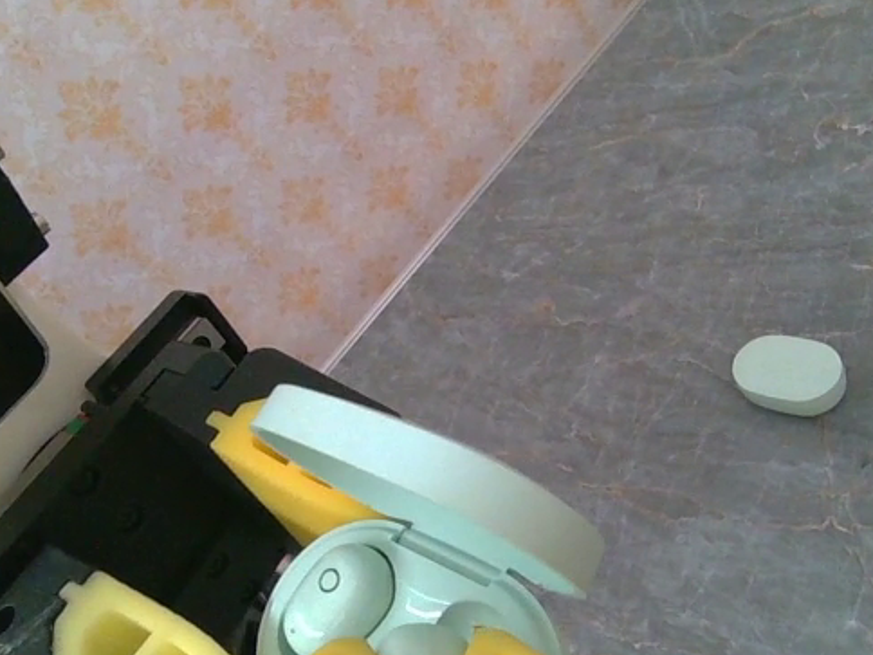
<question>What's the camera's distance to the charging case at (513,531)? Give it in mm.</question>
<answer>89</answer>
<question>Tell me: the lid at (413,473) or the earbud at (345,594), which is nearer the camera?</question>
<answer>lid</answer>
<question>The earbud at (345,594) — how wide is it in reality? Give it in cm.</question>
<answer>1.4</answer>
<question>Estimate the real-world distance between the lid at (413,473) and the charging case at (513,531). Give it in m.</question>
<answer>0.014</answer>
